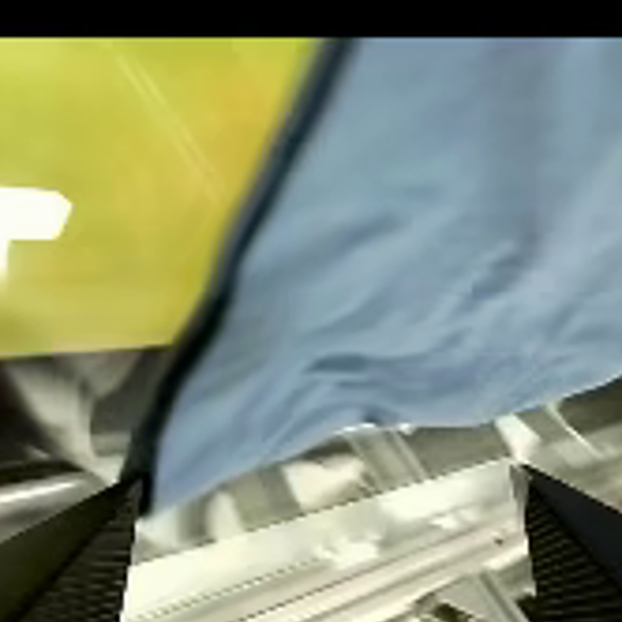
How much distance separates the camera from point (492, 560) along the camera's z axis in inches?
17.69

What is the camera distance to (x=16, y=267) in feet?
0.555

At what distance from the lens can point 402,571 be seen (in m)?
0.416

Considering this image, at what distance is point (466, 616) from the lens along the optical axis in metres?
0.430

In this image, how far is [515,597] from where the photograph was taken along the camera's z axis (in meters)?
0.433

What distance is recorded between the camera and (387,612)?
0.423 metres
